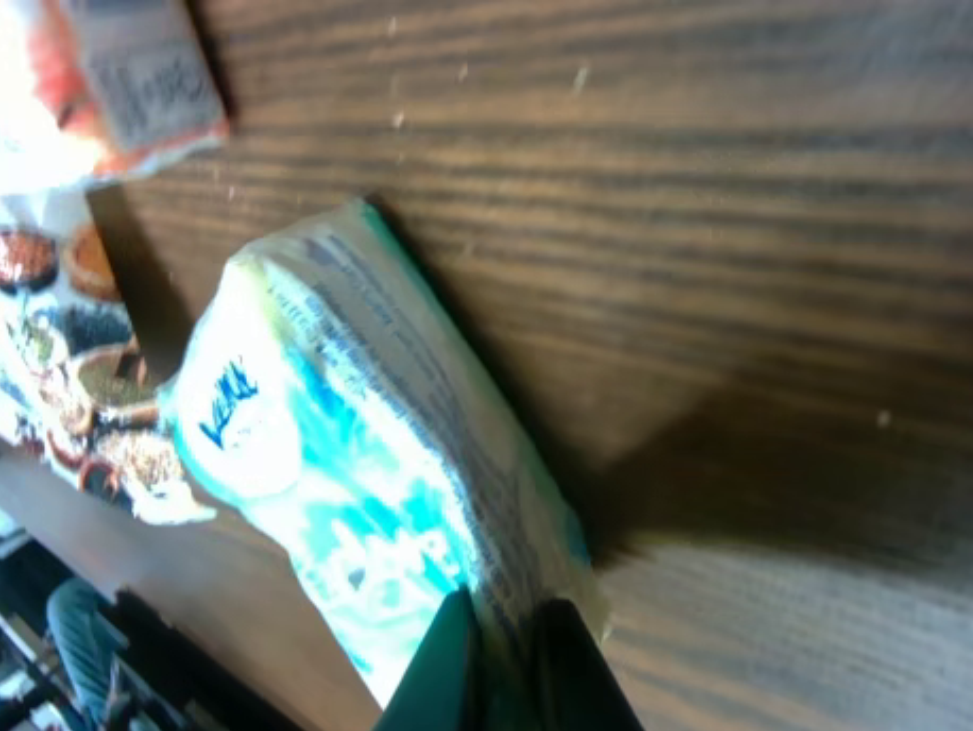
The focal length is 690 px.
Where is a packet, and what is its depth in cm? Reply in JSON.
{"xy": [349, 432], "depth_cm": 8.9}
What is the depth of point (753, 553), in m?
0.090
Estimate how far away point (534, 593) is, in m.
0.090
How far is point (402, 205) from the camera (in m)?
0.094
